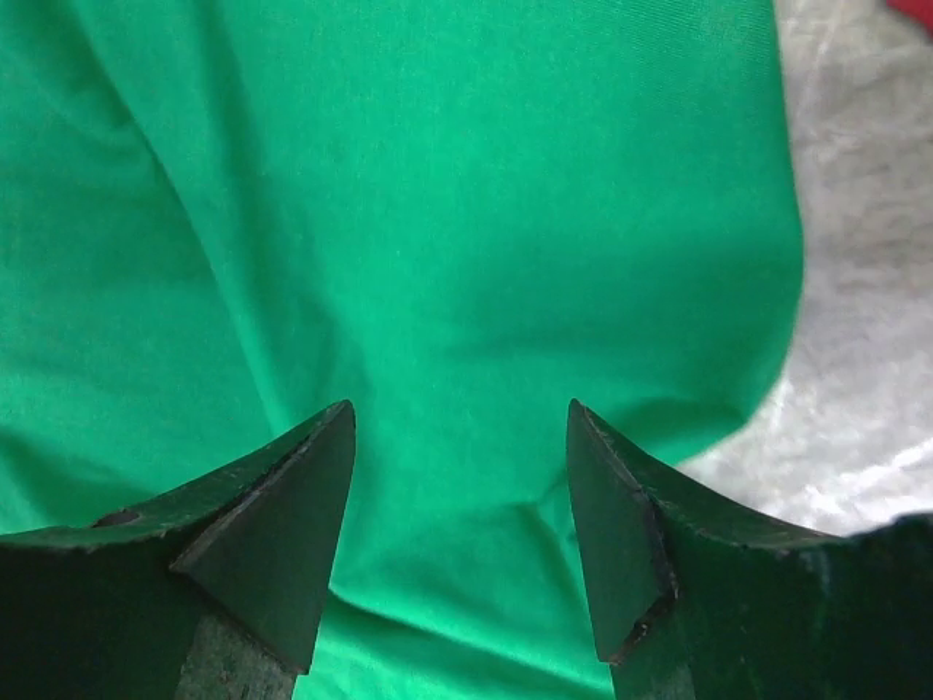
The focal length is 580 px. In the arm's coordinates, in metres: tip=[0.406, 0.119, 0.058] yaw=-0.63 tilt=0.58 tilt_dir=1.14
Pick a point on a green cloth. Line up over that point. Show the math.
Green cloth: at (458, 218)
Going straight down, the gripper lands at: (479, 365)
Error right in the picture ≈ -0.006 m
Error up in the picture ≈ 0.047 m
Picture right, in the arm's axes = (cos(yaw), sin(yaw)) = (cos(-0.63), sin(-0.63)) = (0.808, -0.589)
Picture up, in the arm's axes = (-sin(yaw), cos(yaw)) = (0.589, 0.808)
Move = error right · picture right + error up · picture up = -0.006 · (0.808, -0.589) + 0.047 · (0.589, 0.808) = (0.023, 0.042) m
Target = tip + move = (0.406, 0.119) + (0.023, 0.042) = (0.429, 0.161) m
Distance to move = √(0.023² + 0.042²) = 0.048 m
Already lined up (within 0.02 m)? 0.048 ≥ 0.02, so no
